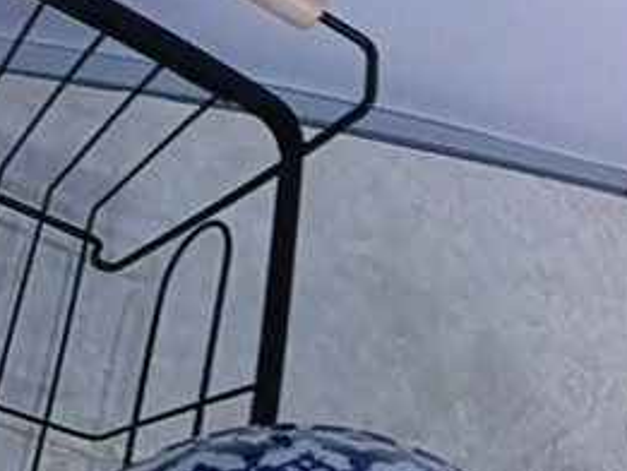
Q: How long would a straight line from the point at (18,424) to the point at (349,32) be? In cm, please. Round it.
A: My estimate is 23 cm.
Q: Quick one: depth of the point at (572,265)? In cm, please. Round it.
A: 72 cm, roughly.
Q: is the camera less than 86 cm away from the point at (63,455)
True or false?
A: true
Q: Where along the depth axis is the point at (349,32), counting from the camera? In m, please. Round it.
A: 0.31 m, roughly.
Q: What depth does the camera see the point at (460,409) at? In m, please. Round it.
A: Somewhere near 0.56 m.
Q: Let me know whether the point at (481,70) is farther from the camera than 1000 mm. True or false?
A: false
